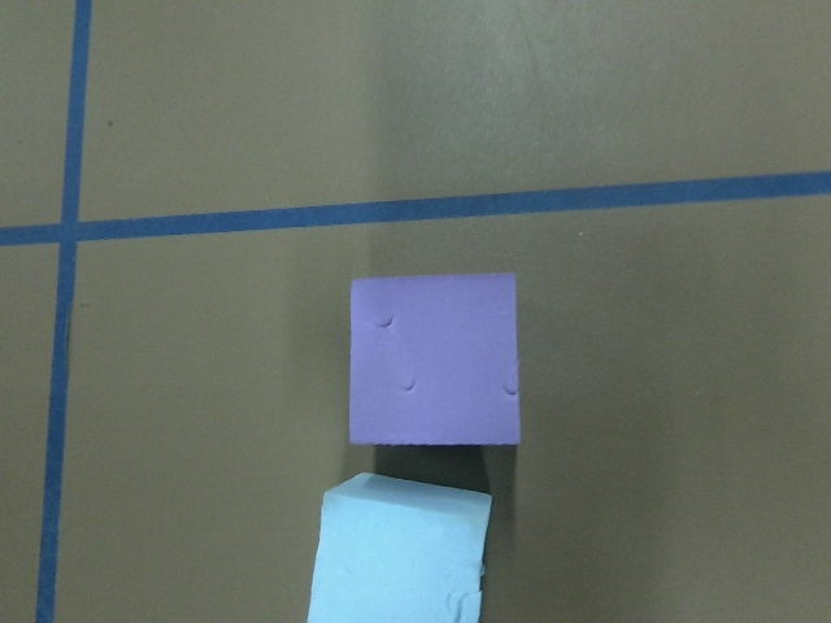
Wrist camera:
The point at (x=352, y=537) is 7cm above the work surface.
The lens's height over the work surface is 27cm.
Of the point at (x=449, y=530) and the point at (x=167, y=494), the point at (x=167, y=494) is lower.
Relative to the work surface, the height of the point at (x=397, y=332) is 6cm.
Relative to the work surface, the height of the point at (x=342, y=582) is 6cm.
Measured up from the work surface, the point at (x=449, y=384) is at 6cm.
